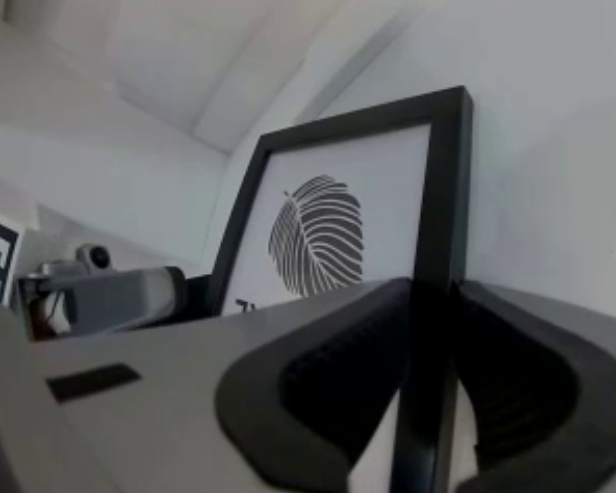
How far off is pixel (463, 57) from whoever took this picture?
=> Roughly 13.6 centimeters
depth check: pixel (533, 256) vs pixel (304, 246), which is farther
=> Pixel (304, 246)
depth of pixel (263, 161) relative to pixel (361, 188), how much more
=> Roughly 5.6 centimeters
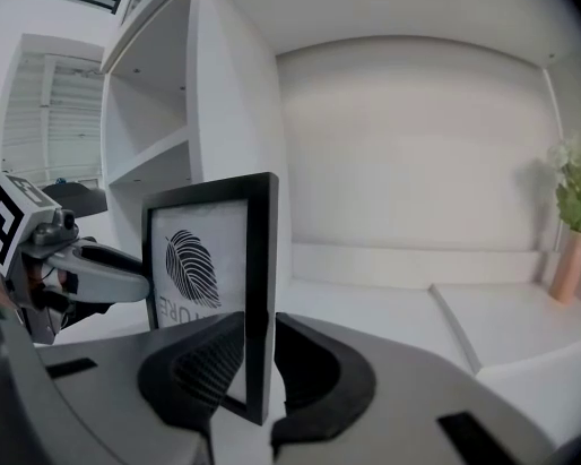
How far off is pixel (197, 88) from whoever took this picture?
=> Roughly 10.8 centimeters
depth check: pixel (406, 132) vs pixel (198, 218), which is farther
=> Pixel (406, 132)
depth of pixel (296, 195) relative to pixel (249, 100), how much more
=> Roughly 17.0 centimeters
